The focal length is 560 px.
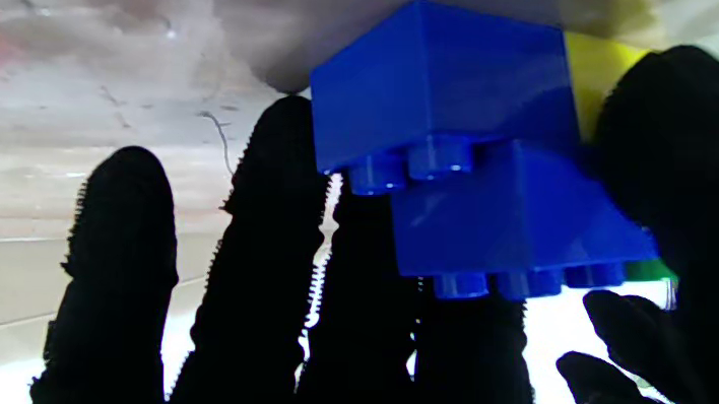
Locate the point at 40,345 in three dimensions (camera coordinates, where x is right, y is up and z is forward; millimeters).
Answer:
(-214, -96, 366)

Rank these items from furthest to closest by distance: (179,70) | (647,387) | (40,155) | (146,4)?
(647,387) > (40,155) > (179,70) > (146,4)

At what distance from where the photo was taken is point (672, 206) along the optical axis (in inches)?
2.60

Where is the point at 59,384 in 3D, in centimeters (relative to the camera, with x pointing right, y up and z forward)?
(-5.0, -3.0, 9.1)

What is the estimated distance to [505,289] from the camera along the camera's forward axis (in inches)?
3.11

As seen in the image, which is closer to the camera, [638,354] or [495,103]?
[495,103]

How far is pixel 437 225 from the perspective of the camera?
8.4 centimetres

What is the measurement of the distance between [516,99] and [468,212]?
0.055 feet

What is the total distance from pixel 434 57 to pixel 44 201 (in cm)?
20.0

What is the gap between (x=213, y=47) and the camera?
86mm

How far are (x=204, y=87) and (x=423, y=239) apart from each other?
5.0 centimetres

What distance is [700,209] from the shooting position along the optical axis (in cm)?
6.3

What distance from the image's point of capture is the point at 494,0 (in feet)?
0.244

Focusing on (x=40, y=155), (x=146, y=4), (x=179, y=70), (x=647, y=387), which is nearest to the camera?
(x=146, y=4)

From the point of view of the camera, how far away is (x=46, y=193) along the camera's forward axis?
20.1 cm

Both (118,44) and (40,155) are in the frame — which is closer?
(118,44)

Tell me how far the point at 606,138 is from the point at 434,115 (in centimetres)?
2.6

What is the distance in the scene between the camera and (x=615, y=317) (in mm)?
247

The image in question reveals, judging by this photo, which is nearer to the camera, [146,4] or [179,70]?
[146,4]

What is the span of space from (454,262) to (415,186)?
0.042 ft

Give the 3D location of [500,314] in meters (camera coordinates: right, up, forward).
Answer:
(0.027, -0.021, 0.109)

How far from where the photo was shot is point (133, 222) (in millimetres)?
95

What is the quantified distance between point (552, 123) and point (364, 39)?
0.030m
